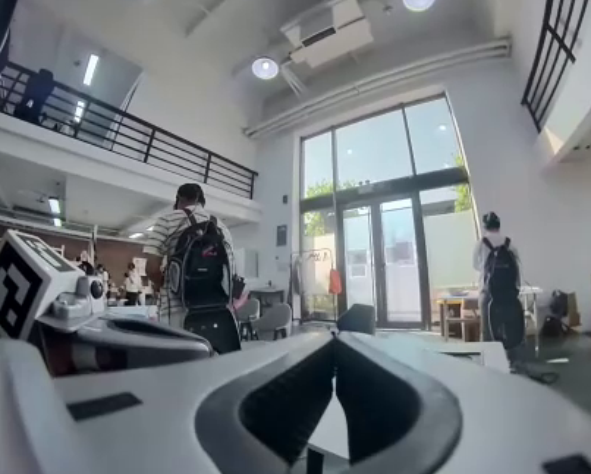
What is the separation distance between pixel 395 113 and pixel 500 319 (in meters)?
4.266

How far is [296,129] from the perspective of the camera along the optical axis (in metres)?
5.070

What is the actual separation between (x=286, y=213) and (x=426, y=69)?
4142 mm

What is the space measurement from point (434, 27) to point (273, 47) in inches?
142.46

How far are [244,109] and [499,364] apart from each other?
21.297 ft

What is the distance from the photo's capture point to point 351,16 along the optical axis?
2758mm

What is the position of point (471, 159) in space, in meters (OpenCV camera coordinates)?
(2.855, -1.278, 2.787)

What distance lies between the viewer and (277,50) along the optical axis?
4139mm

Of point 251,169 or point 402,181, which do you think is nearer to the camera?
point 402,181

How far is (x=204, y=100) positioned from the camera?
4.493 m

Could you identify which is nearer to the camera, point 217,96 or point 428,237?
point 428,237

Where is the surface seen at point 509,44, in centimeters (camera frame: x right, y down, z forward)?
(363.4, -345.9, 193.7)

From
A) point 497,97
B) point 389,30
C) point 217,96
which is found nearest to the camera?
point 497,97

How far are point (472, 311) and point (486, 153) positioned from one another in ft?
8.368

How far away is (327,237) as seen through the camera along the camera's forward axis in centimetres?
449.5

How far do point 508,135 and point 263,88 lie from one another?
229.04 inches

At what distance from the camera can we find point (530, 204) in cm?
214.1

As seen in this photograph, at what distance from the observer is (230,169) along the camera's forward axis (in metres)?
5.143

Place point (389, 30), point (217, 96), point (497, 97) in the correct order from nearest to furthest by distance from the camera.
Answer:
point (497, 97) < point (389, 30) < point (217, 96)

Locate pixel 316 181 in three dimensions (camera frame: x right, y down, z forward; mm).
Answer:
(444, -1259, 4885)

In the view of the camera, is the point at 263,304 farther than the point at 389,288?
Yes

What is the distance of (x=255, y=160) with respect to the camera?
18.812 feet

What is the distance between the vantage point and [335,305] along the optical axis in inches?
166.63
